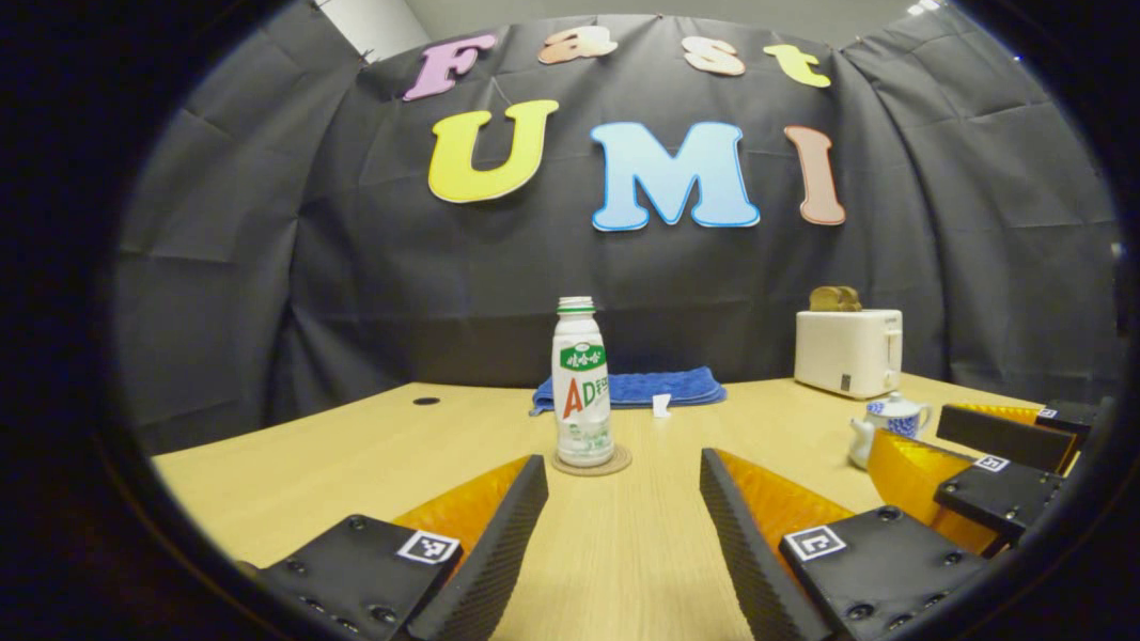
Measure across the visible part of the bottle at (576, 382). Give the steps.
Actual size ≈ 5.9 cm
Opposite edges: (551, 385), (608, 379)
Size in pixels = √((608 - 551)² + (385 - 379)²) = 57 px
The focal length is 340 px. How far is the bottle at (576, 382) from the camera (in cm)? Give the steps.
Distance from the camera = focal length × actual size / size in pixels = 340 × 5.9 / 57 = 35.2 cm
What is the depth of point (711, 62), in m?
0.693
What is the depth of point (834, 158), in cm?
69.7
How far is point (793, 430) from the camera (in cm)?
39.3
